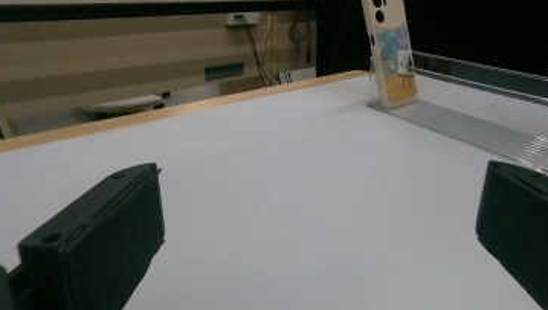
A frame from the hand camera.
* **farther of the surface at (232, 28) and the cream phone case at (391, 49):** the surface at (232, 28)
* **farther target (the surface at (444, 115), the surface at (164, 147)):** the surface at (444, 115)
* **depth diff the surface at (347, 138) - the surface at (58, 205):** 11.9 centimetres
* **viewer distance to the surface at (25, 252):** 5.6 centimetres
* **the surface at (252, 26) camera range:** 162.6 centimetres
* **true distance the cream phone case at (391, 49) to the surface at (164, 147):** 34.3 centimetres
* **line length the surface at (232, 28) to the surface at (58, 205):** 144.5 centimetres
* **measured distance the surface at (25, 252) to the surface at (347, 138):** 36.7 centimetres
